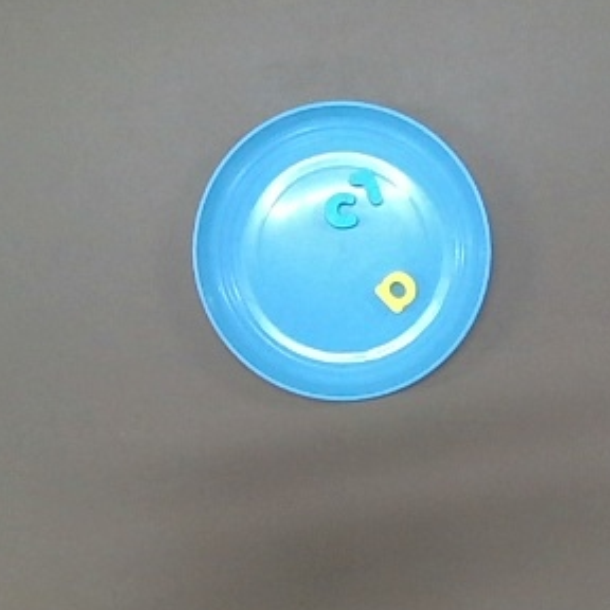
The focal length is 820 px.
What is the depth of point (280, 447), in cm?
58.4
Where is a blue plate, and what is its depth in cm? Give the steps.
Pixel: (303, 314)
Edge pixels: (193, 252), (492, 252)
Size in the image = 492 - 193 = 299 px
True size ≈ 20.0 cm
Depth = focal length * true size / size in the image = 820 * 20.0 / 299 = 54.8 cm
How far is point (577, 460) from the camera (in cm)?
58.7
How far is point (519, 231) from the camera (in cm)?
56.6
